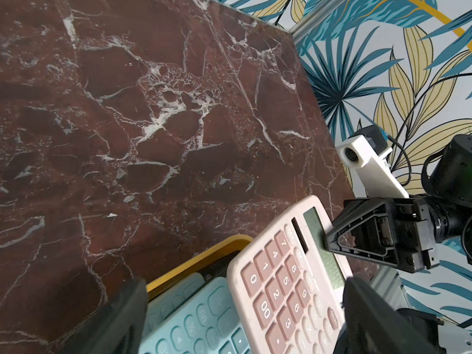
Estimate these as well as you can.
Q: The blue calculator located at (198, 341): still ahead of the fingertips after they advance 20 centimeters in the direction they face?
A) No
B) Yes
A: A
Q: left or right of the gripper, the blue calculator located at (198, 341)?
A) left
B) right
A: A
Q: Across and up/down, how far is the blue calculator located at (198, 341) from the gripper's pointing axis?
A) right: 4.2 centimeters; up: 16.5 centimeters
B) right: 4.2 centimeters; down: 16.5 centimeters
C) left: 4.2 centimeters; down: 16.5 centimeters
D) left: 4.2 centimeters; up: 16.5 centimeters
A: C
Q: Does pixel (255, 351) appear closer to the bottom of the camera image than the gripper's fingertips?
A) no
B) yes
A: B
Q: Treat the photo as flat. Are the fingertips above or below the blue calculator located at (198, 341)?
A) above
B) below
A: A
